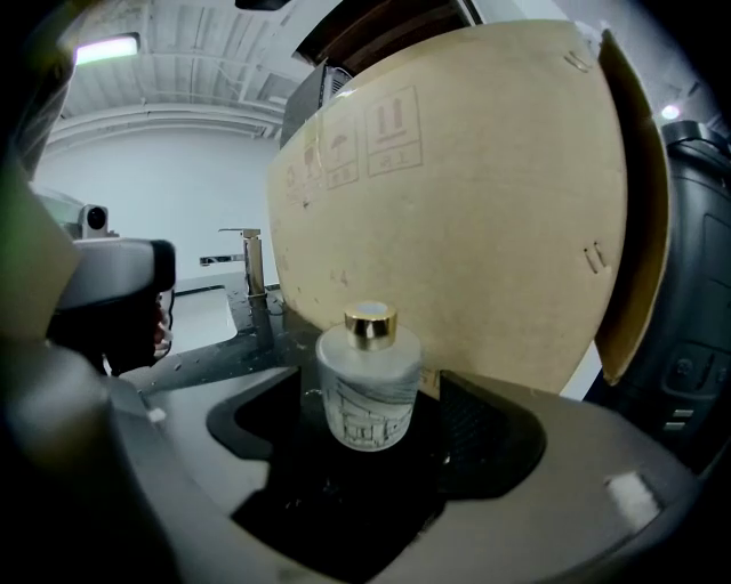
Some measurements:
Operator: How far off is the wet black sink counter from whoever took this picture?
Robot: 174 mm.
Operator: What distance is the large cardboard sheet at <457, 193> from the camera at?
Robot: 94 mm.
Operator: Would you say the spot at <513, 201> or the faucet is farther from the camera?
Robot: The faucet.
